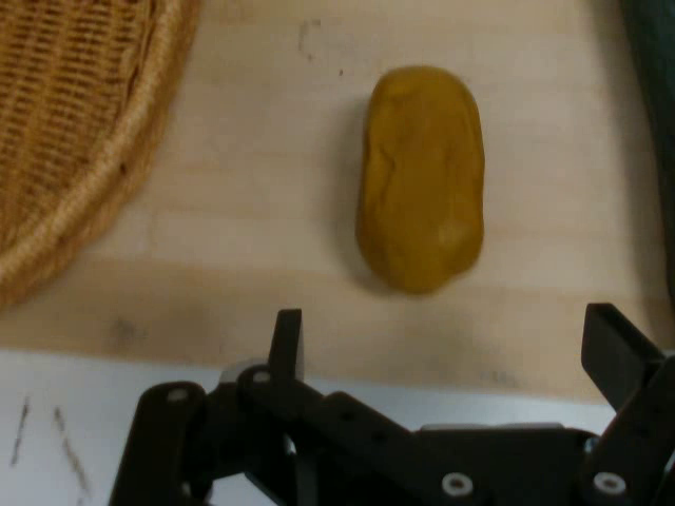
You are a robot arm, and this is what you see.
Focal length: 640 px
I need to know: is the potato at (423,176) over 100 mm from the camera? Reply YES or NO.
YES
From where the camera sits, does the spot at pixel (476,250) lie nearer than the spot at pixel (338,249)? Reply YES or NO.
YES
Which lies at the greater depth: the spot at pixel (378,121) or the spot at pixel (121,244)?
the spot at pixel (121,244)
